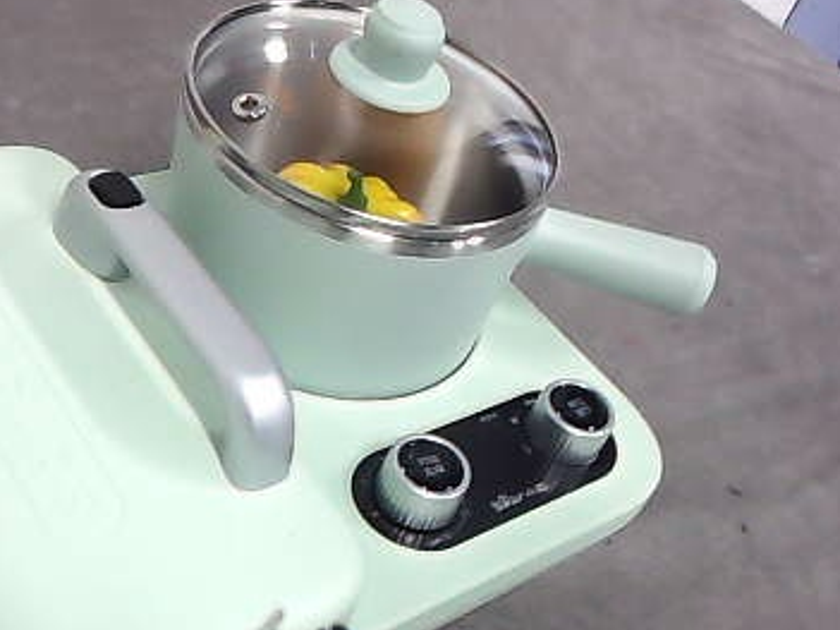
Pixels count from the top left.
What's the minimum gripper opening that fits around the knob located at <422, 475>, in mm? 32mm.
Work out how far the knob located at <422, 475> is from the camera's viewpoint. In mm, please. 413mm.
